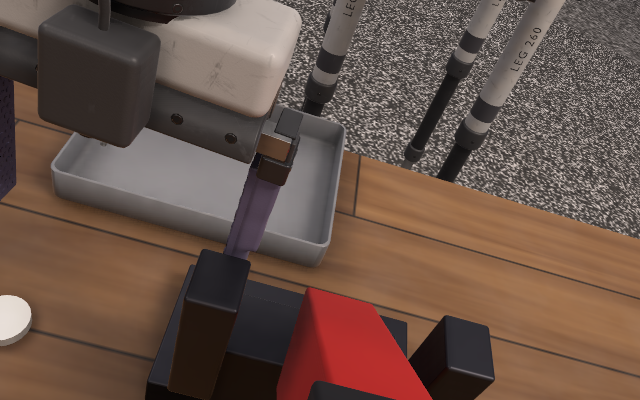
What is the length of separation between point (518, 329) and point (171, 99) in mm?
425

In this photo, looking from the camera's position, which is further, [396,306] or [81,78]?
[396,306]

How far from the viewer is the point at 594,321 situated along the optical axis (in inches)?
21.53

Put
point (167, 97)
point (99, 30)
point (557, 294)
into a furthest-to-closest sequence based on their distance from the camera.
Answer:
1. point (557, 294)
2. point (167, 97)
3. point (99, 30)

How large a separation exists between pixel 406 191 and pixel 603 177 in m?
2.100

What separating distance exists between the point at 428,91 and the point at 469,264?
201.4cm

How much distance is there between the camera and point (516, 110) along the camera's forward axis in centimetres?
256.5

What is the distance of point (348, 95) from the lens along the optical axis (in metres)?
2.261

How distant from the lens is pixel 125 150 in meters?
0.524

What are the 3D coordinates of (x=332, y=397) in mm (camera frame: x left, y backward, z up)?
(-3, -137, -49)

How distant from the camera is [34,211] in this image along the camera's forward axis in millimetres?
455

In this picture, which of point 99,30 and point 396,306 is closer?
point 99,30

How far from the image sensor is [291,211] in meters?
0.530

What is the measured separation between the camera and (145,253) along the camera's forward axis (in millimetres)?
456

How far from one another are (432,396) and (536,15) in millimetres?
822

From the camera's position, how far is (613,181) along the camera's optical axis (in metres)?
2.373

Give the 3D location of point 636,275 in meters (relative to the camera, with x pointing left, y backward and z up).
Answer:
(-0.354, -0.615, -0.084)

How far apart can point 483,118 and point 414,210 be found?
53.9cm

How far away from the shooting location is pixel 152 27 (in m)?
0.180

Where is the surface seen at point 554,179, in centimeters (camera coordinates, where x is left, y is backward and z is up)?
(-96.3, -225.7, 8.4)

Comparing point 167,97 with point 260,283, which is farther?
point 260,283

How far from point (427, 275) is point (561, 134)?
7.451 feet

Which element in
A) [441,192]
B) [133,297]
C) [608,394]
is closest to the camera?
[133,297]
